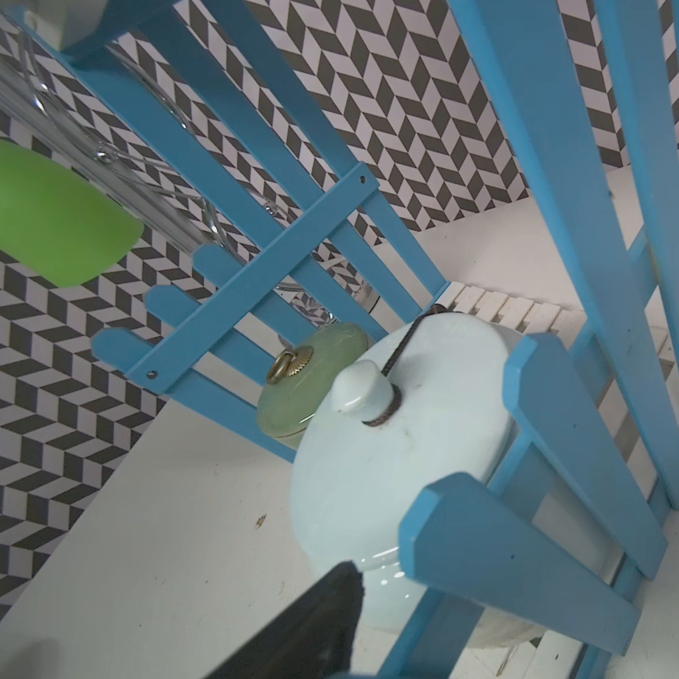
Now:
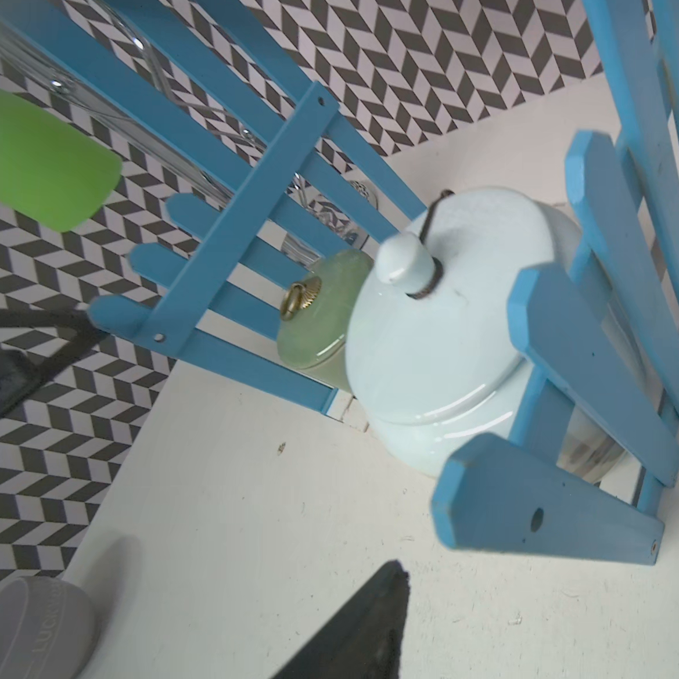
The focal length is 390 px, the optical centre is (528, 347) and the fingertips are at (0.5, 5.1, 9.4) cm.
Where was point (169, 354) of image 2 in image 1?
[159, 391]
